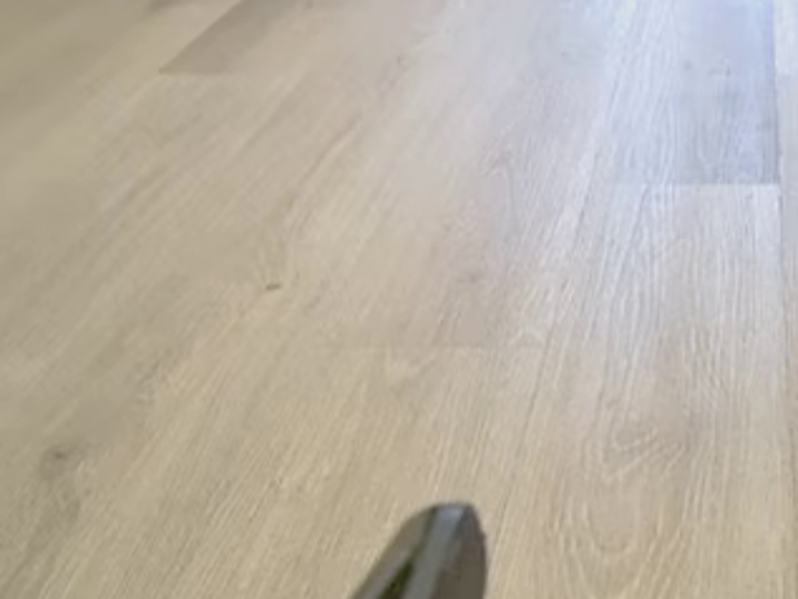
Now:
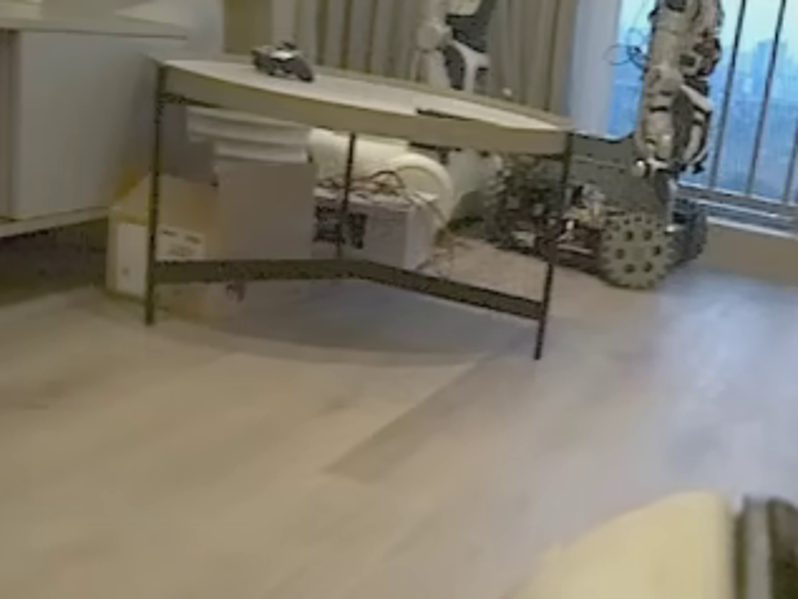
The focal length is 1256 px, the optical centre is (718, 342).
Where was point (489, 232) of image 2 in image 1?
out of view
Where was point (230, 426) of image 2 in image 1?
[48, 47]
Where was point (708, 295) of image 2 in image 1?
out of view
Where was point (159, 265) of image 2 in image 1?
out of view
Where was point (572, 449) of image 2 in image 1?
out of view
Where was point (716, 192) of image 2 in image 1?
out of view
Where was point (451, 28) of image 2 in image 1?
out of view
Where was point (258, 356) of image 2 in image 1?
out of view
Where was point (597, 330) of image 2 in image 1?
out of view
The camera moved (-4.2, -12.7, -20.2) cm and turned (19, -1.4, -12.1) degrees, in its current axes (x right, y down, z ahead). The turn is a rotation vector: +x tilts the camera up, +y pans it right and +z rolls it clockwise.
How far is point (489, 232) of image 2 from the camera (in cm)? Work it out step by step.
Match in image 1: out of view, so can't triangulate
Estimated depth ~ 361.4 cm
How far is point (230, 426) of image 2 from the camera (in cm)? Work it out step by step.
Match in image 1: (48, 47)
Lens distortion: small
Without the rotation = (48, 47) rotated by (-19, 1.4, 12.1) degrees = (141, 343)
Disparity in x = 141 - 230 = -89 px
Pixels from centre = 141 - 718 = -577 px
Depth = (focal length * move right - pixels from centre * move ahead) / disparity = (1256 * (-4.2) - (-577) * (-20.2)) / (-89) = (-5275.2 - 11655.4) / (-89) = -16930.6 / (-89) = 190.2 cm
